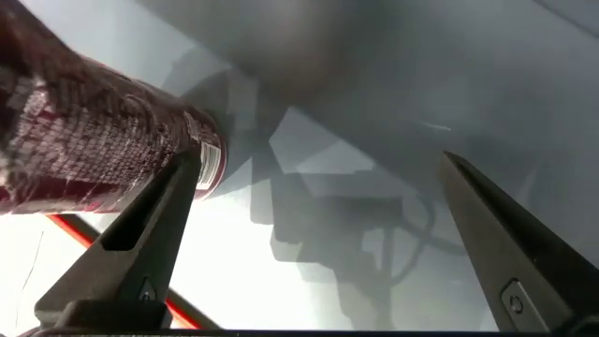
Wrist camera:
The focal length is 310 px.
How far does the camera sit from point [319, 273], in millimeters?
196 mm
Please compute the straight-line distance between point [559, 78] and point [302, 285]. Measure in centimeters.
22 cm
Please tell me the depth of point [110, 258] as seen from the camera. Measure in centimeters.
7 cm
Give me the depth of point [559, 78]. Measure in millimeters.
202 mm
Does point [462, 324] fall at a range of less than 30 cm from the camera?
yes
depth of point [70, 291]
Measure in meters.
0.07 m
